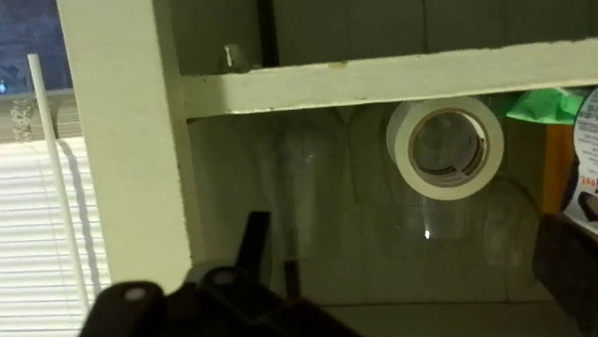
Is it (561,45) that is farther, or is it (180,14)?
(180,14)

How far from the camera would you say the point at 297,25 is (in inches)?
22.01

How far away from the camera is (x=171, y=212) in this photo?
246mm

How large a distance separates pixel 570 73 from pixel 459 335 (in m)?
0.450

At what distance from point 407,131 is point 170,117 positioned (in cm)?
12.4

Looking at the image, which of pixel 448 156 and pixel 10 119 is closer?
pixel 448 156

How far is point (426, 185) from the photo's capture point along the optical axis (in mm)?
272

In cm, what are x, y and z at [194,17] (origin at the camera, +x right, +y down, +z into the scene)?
(-6.3, -9.1, 29.9)

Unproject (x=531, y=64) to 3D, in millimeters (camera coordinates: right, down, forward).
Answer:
(109, -49, 229)

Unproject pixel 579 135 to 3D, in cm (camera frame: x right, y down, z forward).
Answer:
(15.8, -1.8, 27.4)

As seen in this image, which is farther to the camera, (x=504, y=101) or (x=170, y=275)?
(x=504, y=101)

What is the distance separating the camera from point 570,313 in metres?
0.137

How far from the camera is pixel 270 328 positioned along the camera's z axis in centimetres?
9.0

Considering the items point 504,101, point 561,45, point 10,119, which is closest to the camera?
point 561,45

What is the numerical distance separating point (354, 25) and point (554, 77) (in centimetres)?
34.4

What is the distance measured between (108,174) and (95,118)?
2.8 centimetres

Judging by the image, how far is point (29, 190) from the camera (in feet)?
2.022

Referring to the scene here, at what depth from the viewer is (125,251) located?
254mm

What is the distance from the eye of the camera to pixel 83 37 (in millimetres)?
233

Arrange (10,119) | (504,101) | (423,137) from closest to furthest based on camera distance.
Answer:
(423,137), (504,101), (10,119)

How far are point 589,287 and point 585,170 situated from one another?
0.180 m

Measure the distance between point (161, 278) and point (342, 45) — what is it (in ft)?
1.240

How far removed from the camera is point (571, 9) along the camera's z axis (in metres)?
0.505
